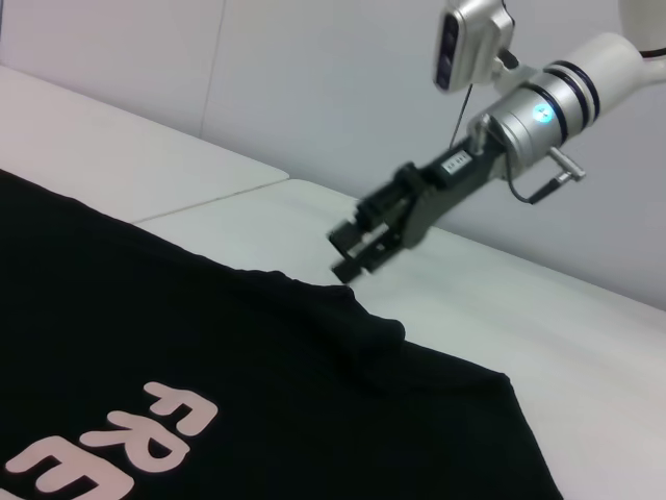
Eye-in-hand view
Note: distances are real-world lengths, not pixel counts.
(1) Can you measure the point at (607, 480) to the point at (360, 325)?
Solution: 198 millimetres.
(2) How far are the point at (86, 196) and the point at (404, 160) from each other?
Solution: 444 millimetres.
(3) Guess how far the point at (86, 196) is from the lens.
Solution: 638 millimetres.
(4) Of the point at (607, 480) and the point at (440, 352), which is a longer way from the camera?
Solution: The point at (440, 352).
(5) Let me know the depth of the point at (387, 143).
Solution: 901 millimetres.
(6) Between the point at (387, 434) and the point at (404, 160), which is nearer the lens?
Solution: The point at (387, 434).
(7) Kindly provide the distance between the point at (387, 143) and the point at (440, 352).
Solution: 456 millimetres.
